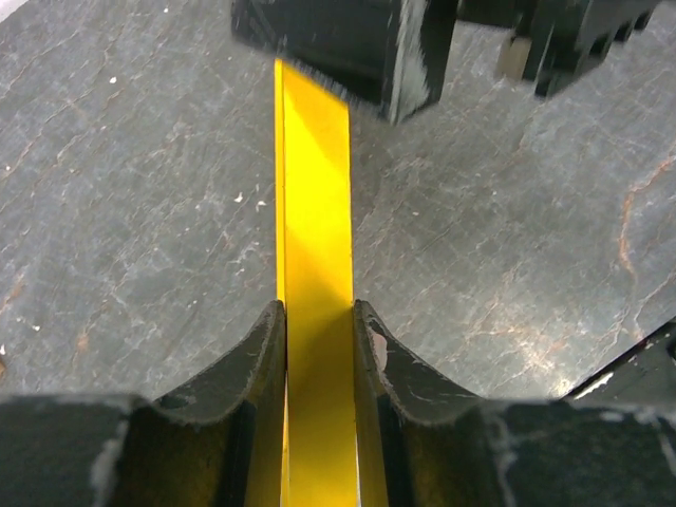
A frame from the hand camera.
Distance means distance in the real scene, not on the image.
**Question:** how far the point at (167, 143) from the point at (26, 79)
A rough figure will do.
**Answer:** Approximately 8 in

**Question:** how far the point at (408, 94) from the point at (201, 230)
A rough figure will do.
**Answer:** Approximately 16 in

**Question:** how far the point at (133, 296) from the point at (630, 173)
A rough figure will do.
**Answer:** Approximately 20 in

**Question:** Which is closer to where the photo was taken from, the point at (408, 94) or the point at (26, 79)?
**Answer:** The point at (408, 94)

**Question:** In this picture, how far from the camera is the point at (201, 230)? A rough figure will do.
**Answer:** Approximately 19 in

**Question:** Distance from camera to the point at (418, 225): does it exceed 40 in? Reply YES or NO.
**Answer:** NO

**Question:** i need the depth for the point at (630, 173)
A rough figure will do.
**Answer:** Approximately 18 in

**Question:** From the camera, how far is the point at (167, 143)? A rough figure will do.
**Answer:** Approximately 19 in

